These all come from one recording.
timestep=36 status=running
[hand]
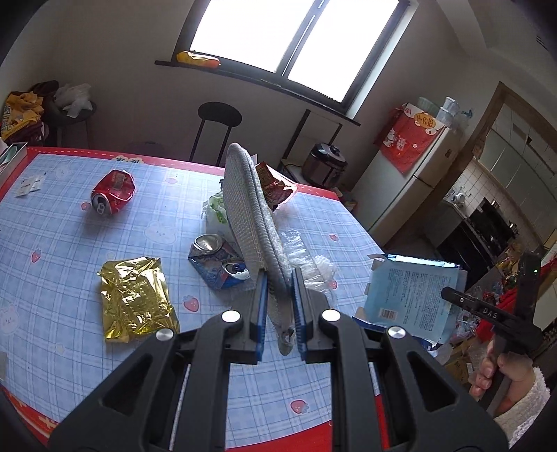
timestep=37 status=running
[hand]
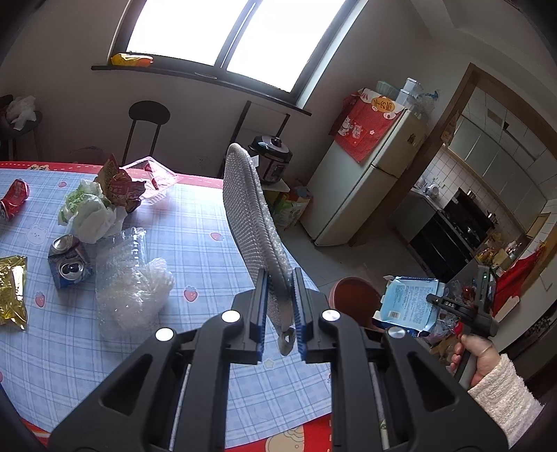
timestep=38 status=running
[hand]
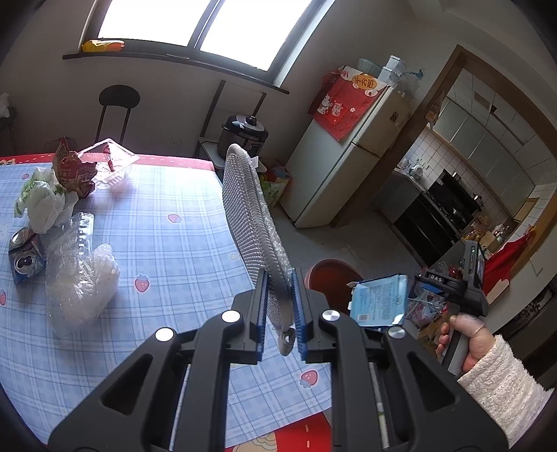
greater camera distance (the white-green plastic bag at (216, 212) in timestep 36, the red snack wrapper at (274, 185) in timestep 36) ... the red snack wrapper
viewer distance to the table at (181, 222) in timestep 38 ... 0.392 m
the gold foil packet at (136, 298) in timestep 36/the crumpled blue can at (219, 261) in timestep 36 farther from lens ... the crumpled blue can
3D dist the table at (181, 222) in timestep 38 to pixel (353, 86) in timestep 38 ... 1.493 m
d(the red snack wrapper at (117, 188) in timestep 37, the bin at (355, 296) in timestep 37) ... 0.688 m
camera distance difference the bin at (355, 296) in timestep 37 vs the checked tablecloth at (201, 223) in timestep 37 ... 0.159 m
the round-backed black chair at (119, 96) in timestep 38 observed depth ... 0.678 m
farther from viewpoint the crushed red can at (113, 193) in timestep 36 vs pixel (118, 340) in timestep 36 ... the crushed red can at (113, 193) in timestep 36
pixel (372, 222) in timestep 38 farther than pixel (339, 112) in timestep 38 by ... 1.412 m
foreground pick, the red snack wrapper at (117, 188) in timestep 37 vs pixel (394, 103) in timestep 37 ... the red snack wrapper at (117, 188) in timestep 37
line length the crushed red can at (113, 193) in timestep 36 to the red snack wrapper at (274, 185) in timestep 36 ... 0.326 m
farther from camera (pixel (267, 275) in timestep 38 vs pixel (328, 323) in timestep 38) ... pixel (267, 275) in timestep 38
